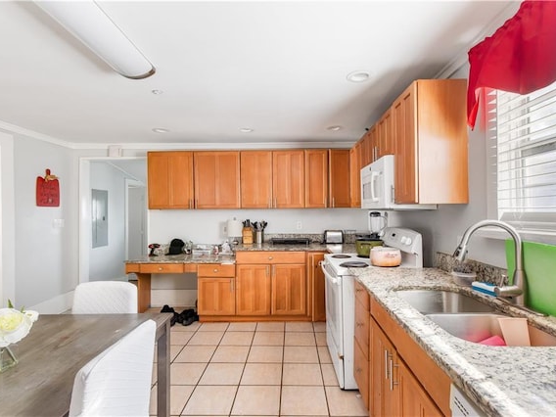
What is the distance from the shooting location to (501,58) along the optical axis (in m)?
1.24

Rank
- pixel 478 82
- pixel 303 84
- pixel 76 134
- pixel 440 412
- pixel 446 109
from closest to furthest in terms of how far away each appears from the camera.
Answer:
pixel 440 412 < pixel 478 82 < pixel 446 109 < pixel 303 84 < pixel 76 134

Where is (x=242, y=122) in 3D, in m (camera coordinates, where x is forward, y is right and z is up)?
(3.18, -0.39, 0.95)

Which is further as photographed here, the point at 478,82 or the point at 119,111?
the point at 119,111

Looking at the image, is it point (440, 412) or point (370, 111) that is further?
point (370, 111)

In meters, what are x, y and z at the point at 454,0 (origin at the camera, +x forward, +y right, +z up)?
(1.33, 0.84, 0.98)

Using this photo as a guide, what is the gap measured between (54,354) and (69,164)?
12.5 ft

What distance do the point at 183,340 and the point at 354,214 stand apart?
2744 mm

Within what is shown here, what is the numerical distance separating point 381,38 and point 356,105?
104 centimetres

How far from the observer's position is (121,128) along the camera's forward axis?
345 centimetres

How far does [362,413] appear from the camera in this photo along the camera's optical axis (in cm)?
188

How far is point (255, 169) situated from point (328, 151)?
1014 mm

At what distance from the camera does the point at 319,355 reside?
8.66ft

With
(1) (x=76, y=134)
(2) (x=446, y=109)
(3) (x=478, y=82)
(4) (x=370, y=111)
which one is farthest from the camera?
(1) (x=76, y=134)

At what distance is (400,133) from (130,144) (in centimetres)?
374

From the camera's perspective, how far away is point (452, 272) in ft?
5.71

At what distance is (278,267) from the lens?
138 inches

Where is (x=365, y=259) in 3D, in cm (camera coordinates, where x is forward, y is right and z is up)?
(257, 80, -47)

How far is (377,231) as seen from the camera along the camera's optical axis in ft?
12.3

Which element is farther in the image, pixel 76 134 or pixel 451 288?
pixel 76 134

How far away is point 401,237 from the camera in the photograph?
7.79 feet

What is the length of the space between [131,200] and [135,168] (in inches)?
30.1

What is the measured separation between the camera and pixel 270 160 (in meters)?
3.87
